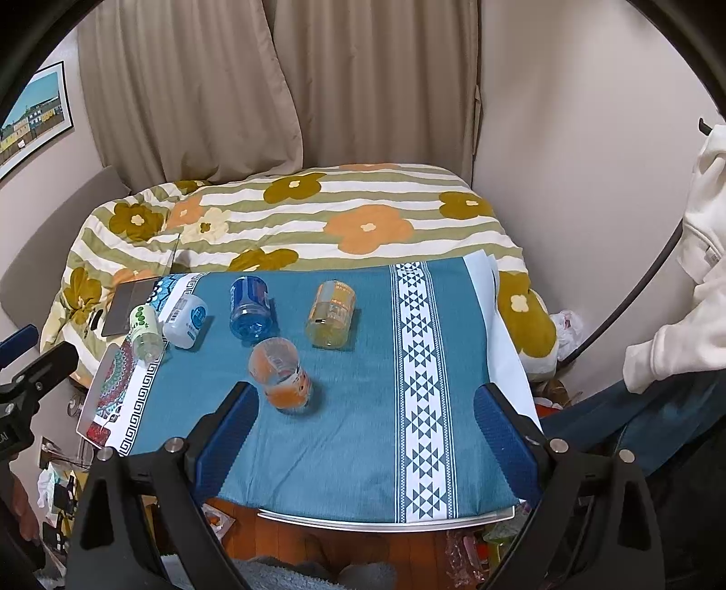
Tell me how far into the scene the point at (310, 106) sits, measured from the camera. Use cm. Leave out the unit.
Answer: 109.9
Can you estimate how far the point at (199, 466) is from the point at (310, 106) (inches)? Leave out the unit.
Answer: 58.8
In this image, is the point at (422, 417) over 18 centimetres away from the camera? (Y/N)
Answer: Y
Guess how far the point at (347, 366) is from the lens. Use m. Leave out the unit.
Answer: 0.369
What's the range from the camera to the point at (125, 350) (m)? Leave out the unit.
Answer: 0.385
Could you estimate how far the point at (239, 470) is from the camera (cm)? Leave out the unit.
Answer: 27.3
